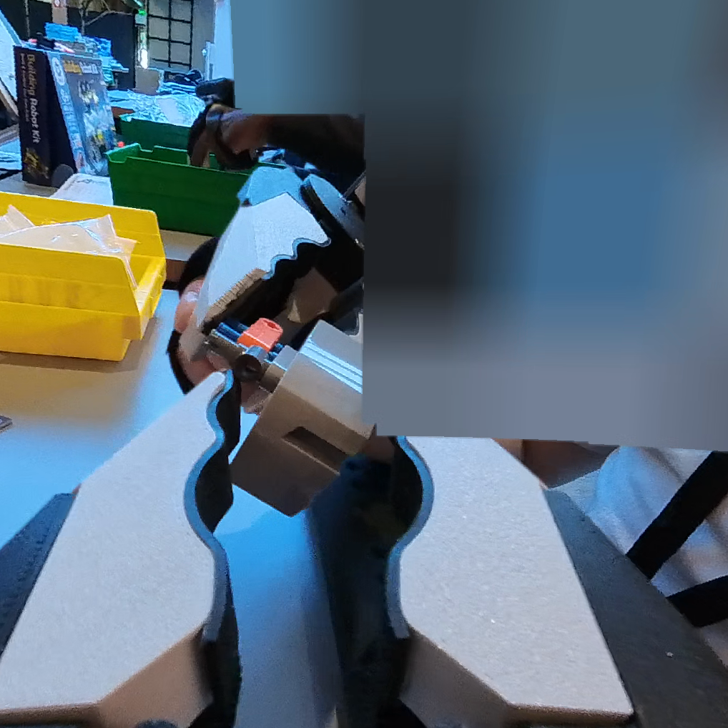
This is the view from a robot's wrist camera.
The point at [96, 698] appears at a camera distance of 5.8 cm.
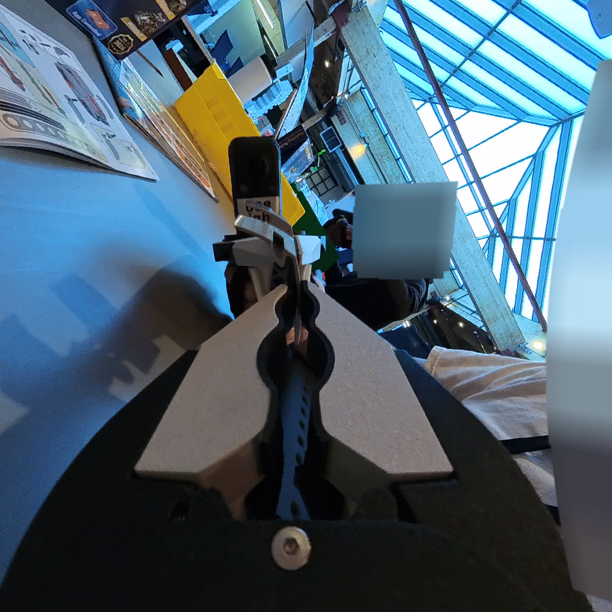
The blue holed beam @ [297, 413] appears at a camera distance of 28.2 cm.
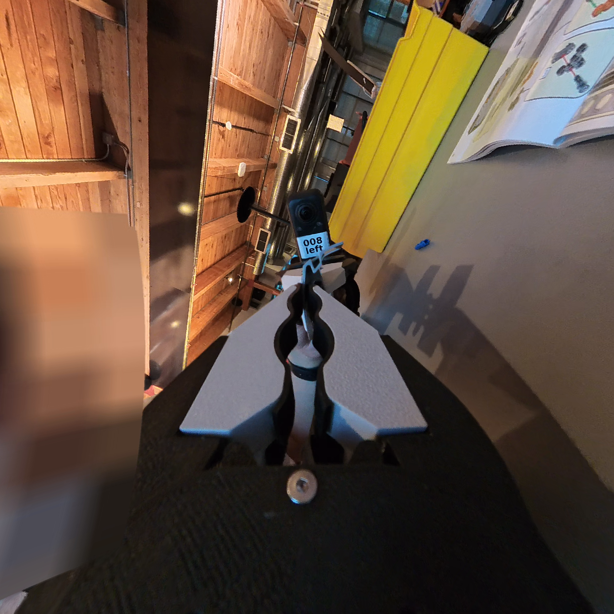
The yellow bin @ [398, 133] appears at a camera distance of 34.8 cm.
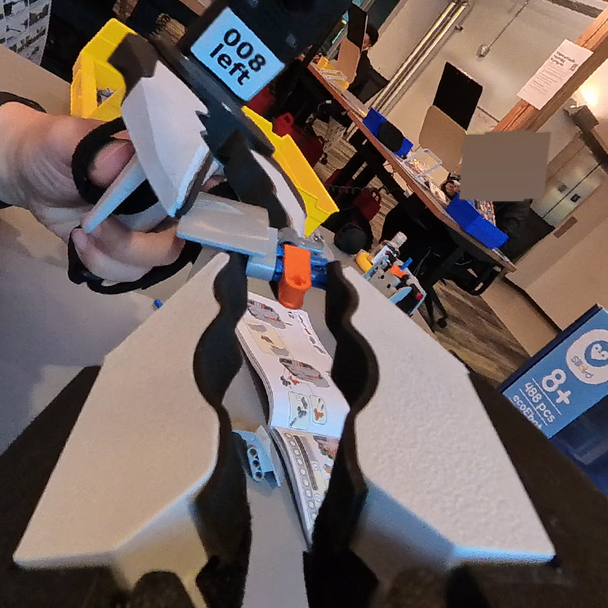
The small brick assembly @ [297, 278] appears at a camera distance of 14.2 cm.
